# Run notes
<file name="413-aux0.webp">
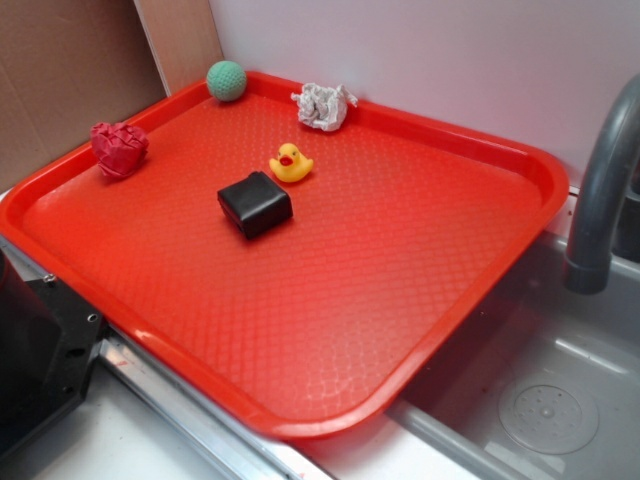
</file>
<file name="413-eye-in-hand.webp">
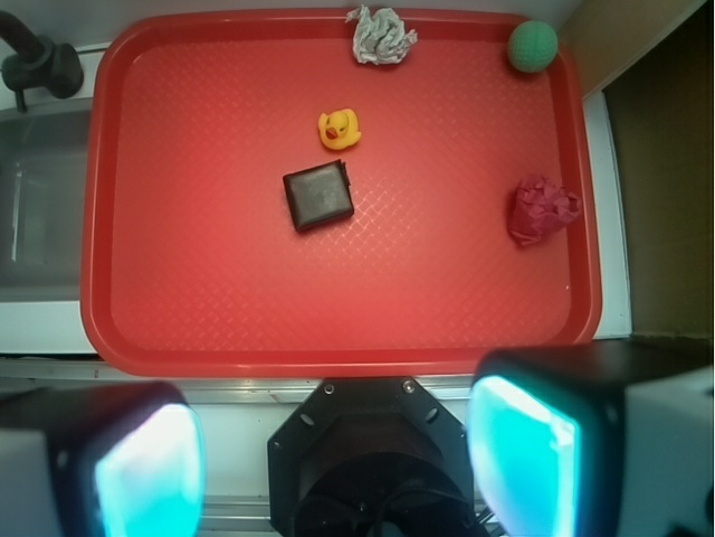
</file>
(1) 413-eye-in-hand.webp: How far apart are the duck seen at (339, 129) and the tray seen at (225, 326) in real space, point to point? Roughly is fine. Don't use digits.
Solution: One hundred seventy-six millimetres.
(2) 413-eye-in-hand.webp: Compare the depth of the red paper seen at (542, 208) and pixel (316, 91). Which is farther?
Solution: Pixel (316, 91).
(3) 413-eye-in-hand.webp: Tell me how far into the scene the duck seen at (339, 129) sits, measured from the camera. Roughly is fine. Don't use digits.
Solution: Two hundred eighty millimetres.
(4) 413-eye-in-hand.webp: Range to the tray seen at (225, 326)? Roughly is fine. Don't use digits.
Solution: Two hundred eighty-nine millimetres.
